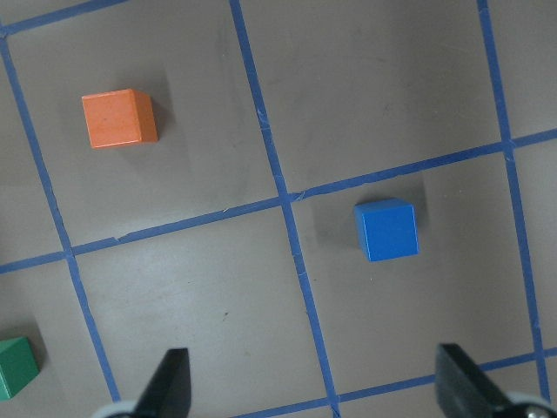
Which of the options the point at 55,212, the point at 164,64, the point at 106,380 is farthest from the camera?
the point at 106,380

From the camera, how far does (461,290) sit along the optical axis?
44.2 cm

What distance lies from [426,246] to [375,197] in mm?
78

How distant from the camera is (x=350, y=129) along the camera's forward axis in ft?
1.374

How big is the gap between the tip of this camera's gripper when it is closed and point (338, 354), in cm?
32.1

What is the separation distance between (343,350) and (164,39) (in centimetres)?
38.7

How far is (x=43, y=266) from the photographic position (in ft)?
1.478

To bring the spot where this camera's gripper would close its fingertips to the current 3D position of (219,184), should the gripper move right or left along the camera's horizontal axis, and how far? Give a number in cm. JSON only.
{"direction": "left", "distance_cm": 7.9}

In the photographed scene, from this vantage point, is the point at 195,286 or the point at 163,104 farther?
the point at 195,286

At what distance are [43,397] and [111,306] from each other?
148mm

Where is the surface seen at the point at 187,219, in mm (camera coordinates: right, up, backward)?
(-105, -14, -438)

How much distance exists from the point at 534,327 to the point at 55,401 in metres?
0.561

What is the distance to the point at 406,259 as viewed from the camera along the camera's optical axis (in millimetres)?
438

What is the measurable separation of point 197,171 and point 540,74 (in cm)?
36.7

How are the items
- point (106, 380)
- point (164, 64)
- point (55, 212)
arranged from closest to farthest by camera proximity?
point (164, 64), point (55, 212), point (106, 380)

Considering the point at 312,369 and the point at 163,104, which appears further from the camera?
the point at 312,369

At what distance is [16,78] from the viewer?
16.52 inches

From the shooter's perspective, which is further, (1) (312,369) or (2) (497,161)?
(1) (312,369)

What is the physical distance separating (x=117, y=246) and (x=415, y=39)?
38.3cm

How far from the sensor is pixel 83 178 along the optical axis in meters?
0.434

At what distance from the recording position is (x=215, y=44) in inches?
16.10

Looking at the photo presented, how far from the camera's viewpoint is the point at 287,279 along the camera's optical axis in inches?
17.53

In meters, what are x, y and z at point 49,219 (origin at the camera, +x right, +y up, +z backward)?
(-0.258, -0.014, -0.442)

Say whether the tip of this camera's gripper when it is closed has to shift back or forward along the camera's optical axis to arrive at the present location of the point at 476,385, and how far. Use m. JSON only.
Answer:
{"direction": "back", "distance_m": 0.044}

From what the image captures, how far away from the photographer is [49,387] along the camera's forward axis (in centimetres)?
47.3

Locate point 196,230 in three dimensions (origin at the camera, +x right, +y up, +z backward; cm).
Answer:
(-9.6, -2.6, -44.0)

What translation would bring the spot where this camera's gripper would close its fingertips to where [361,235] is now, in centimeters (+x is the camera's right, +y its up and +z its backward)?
(6.9, 3.0, -25.1)
